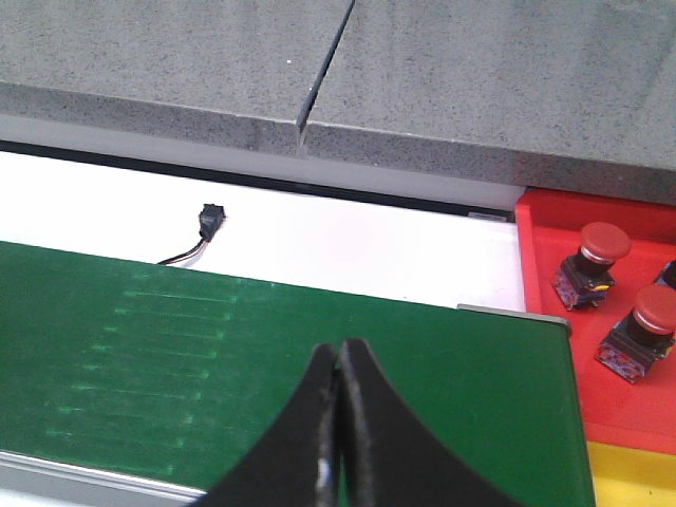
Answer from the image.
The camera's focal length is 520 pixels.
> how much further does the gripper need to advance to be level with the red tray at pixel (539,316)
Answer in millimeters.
228
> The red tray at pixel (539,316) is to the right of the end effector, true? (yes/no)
Yes
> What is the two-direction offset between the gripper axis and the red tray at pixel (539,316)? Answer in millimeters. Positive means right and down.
(138, 107)
